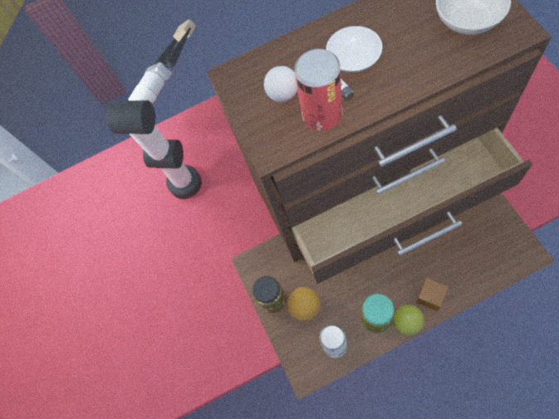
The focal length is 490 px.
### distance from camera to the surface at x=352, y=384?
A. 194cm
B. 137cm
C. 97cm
A.

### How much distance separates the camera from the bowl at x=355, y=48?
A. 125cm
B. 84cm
B.

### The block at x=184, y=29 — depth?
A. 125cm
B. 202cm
A.

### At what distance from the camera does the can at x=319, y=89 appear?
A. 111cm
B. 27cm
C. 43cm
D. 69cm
D.

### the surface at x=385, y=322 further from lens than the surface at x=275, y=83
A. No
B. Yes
B.

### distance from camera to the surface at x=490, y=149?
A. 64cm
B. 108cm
B.

